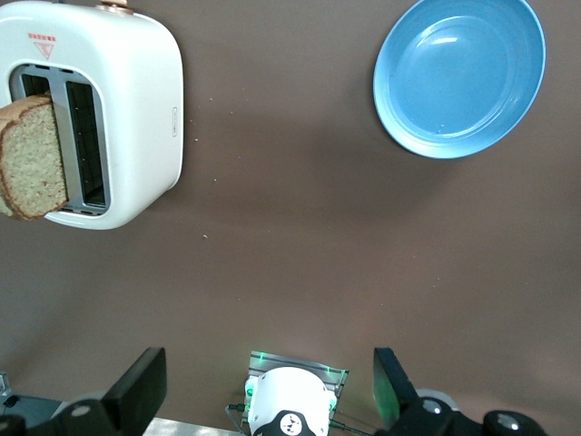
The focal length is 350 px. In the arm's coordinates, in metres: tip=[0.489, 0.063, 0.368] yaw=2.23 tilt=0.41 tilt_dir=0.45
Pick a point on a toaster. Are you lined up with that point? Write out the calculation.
Toaster: pixel (105, 61)
Spot straight below the gripper: (308, 141)
Error right in the picture ≈ -0.176 m
Error up in the picture ≈ 0.116 m
Picture right, in the arm's axes = (cos(yaw), sin(yaw)) = (cos(2.23), sin(2.23)) = (-0.612, 0.790)
Picture up, in the arm's axes = (-sin(yaw), cos(yaw)) = (-0.790, -0.612)
Move = error right × picture right + error up × picture up = -0.176 × (-0.612, 0.790) + 0.116 × (-0.790, -0.612) = (0.016, -0.210) m
New position = tip + move = (0.489, 0.063) + (0.016, -0.210) = (0.505, -0.147) m
Length of the move = √(0.016² + (-0.210)²) = 0.211 m
Lined up (within 0.02 m)? 0.211 ≥ 0.02, so no
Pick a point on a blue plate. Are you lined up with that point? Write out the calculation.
Blue plate: pixel (460, 65)
Spot straight below the gripper: (308, 141)
Error right in the picture ≈ 0.190 m
Error up in the picture ≈ 0.096 m
Picture right, in the arm's axes = (cos(yaw), sin(yaw)) = (cos(2.23), sin(2.23)) = (-0.612, 0.790)
Picture up, in the arm's axes = (-sin(yaw), cos(yaw)) = (-0.790, -0.612)
Move = error right × picture right + error up × picture up = 0.190 × (-0.612, 0.790) + 0.096 × (-0.790, -0.612) = (-0.192, 0.091) m
New position = tip + move = (0.489, 0.063) + (-0.192, 0.091) = (0.297, 0.154) m
Length of the move = √((-0.192)² + 0.091²) = 0.212 m
Lined up (within 0.02 m)? 0.212 ≥ 0.02, so no
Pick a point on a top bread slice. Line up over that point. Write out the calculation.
Top bread slice: pixel (33, 186)
Spot straight below the gripper: (308, 141)
Error right in the picture ≈ -0.253 m
Error up in the picture ≈ 0.011 m, ignoring height (the point only appears below the landing spot because of the viewpoint)
Picture right, in the arm's axes = (cos(yaw), sin(yaw)) = (cos(2.23), sin(2.23)) = (-0.612, 0.790)
Picture up, in the arm's axes = (-sin(yaw), cos(yaw)) = (-0.790, -0.612)
Move = error right × picture right + error up × picture up = -0.253 × (-0.612, 0.790) + 0.011 × (-0.790, -0.612) = (0.146, -0.207) m
New position = tip + move = (0.489, 0.063) + (0.146, -0.207) = (0.635, -0.144) m
Length of the move = √(0.146² + (-0.207)²) = 0.253 m
Already lined up (within 0.02 m)? 0.253 ≥ 0.02, so no
